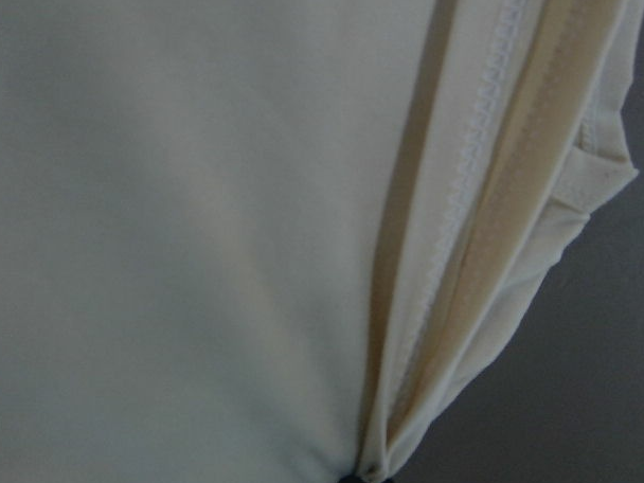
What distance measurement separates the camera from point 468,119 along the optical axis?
0.498 ft

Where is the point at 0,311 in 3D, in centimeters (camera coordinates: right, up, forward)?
(-7.6, -1.7, 11.6)

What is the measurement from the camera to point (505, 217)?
0.527 feet

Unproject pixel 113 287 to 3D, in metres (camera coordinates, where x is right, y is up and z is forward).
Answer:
(-0.054, -0.012, 0.127)

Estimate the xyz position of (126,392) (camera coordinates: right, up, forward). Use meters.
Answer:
(-0.052, -0.040, 0.131)

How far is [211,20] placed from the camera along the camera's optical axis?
119 mm

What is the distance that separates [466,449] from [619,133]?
0.422 ft

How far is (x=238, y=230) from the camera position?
0.442 ft

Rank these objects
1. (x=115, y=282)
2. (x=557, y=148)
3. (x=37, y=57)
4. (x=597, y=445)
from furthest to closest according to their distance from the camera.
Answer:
(x=597, y=445), (x=557, y=148), (x=115, y=282), (x=37, y=57)

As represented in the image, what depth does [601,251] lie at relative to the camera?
18.8cm

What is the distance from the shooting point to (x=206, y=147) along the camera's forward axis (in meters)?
0.127

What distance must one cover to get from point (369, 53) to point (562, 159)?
0.246 feet

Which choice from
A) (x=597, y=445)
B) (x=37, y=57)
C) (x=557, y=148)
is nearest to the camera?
(x=37, y=57)

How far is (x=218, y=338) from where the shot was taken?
0.454 feet

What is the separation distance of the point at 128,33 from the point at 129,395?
0.091 meters

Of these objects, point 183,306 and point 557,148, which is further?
point 557,148

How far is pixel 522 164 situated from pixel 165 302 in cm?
11.9

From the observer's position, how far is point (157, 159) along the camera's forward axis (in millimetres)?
122

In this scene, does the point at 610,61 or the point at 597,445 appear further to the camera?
the point at 597,445

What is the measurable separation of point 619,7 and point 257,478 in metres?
0.187

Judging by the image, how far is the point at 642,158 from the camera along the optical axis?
0.185 metres

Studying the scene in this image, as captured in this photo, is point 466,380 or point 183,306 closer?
point 183,306

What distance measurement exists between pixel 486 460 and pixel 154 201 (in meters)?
0.158
